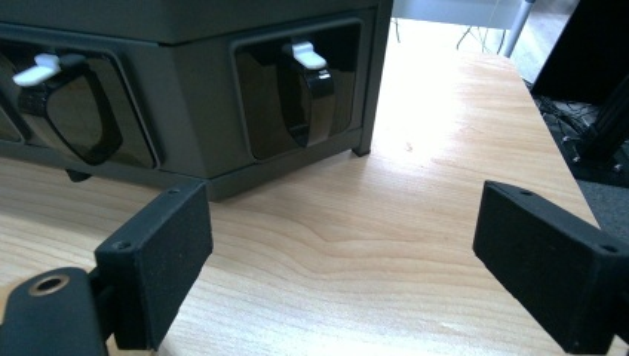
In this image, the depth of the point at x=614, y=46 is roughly 100.3 cm.
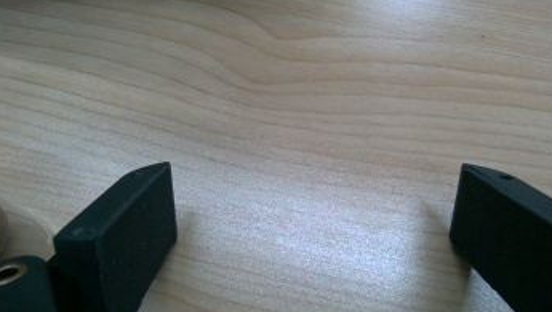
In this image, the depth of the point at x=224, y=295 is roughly 12.2 cm.
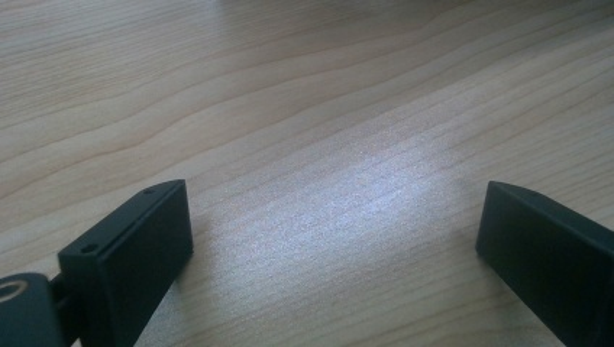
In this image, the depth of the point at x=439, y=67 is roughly 16.7 cm.
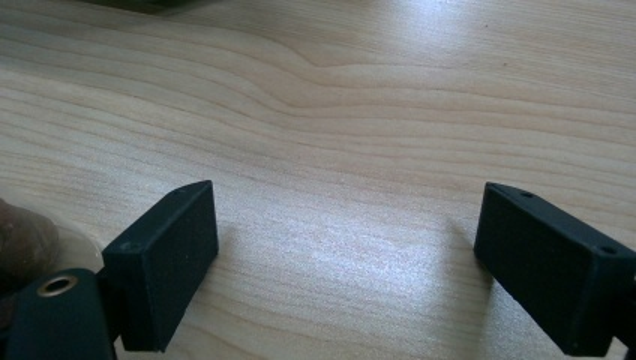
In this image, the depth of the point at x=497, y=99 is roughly 16.5 cm.
